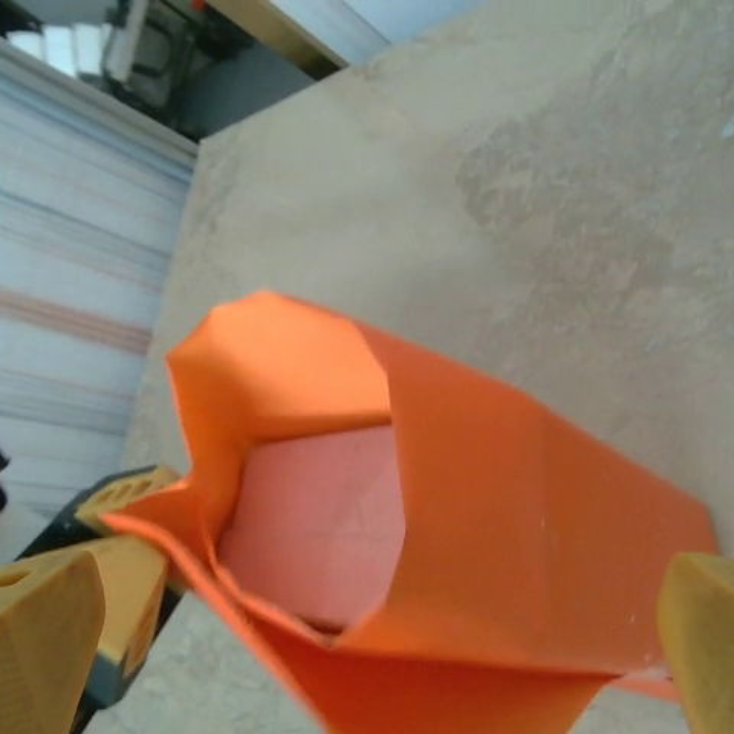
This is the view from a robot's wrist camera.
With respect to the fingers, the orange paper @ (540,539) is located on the right.
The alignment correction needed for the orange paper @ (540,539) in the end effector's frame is 4 cm to the right and 4 cm down.
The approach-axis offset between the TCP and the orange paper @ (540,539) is 5 cm.
